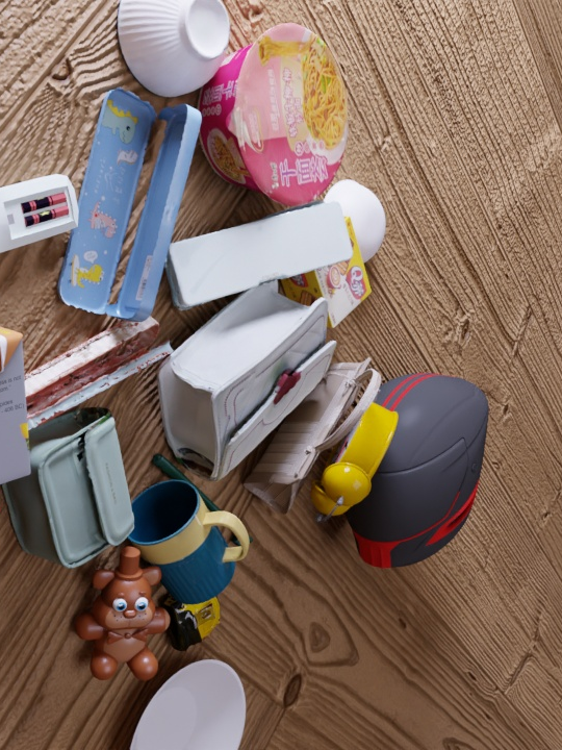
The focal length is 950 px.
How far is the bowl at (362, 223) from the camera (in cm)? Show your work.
Edges: (335, 182), (378, 250)
True span ~ 9.8 cm
Apparent span = sqrt((378 - 335)**2 + (250 - 182)**2) = 80 px
Distance from the camera = focal length * true span / apparent span = 950 * 9.8 / 80 = 116.4 cm
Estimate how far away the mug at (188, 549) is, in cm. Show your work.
Edges: (132, 504), (232, 578)
True span ~ 12.6 cm
Apparent span = sqrt((232 - 132)**2 + (578 - 504)**2) = 124 px
Distance from the camera = focal length * true span / apparent span = 950 * 12.6 / 124 = 96.5 cm
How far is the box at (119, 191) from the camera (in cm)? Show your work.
Edges: (149, 103), (97, 314)
True span ~ 19.9 cm
Apparent span = sqrt((149 - 97)**2 + (314 - 103)**2) = 217 px
Distance from the camera = focal length * true span / apparent span = 950 * 19.9 / 217 = 87.1 cm
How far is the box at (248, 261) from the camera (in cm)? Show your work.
Edges: (167, 279), (346, 226)
True span ~ 19.2 cm
Apparent span = sqrt((346 - 167)**2 + (279 - 226)**2) = 187 px
Distance from the camera = focal length * true span / apparent span = 950 * 19.2 / 187 = 97.5 cm
